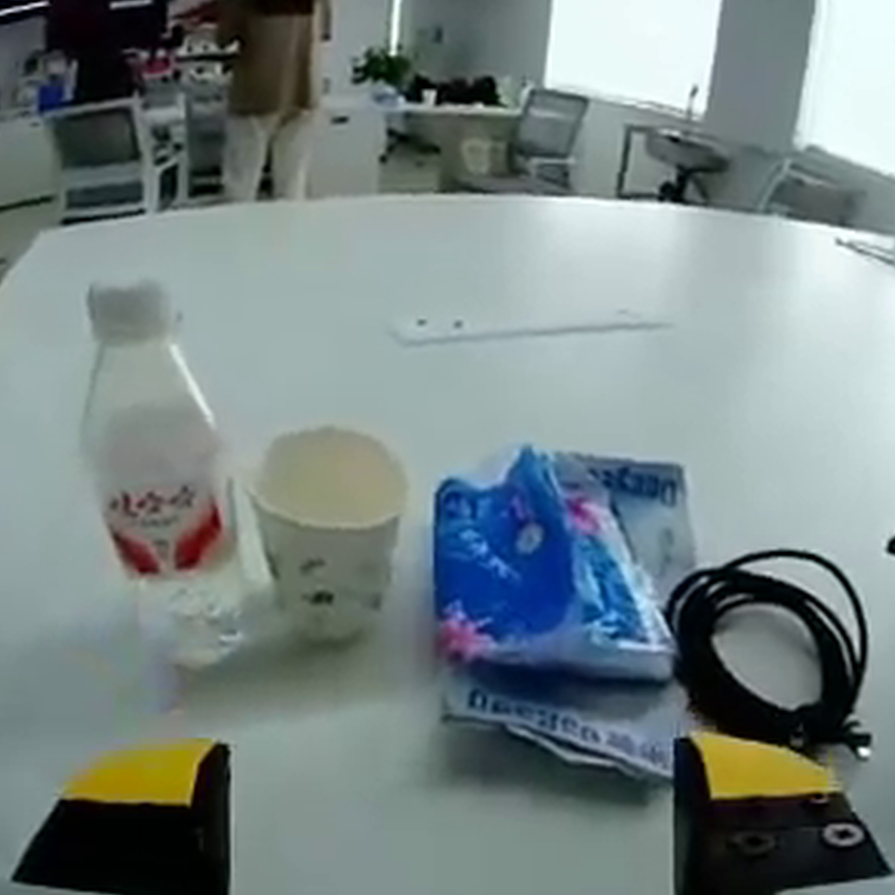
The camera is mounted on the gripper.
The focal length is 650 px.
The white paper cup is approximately 55 millimeters in width.
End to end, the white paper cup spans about 95 millimeters.
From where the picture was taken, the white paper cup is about 285 millimeters away.
